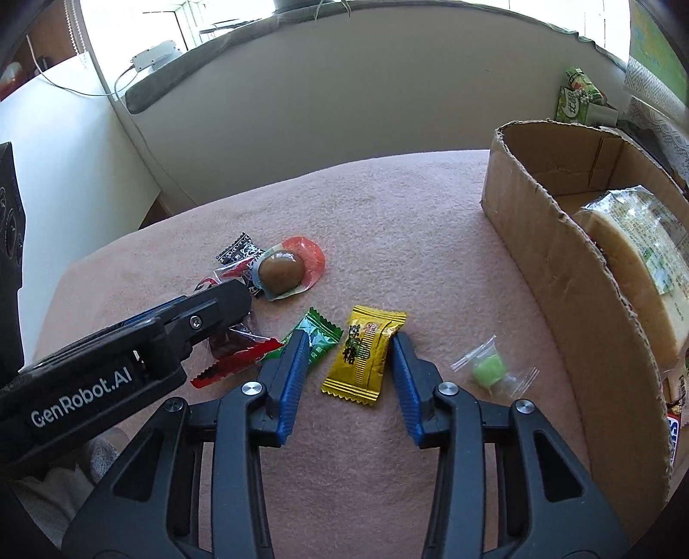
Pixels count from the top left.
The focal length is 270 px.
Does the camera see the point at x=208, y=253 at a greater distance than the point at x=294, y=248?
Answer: yes
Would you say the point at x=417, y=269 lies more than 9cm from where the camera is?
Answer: yes
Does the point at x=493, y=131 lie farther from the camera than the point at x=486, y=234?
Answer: yes
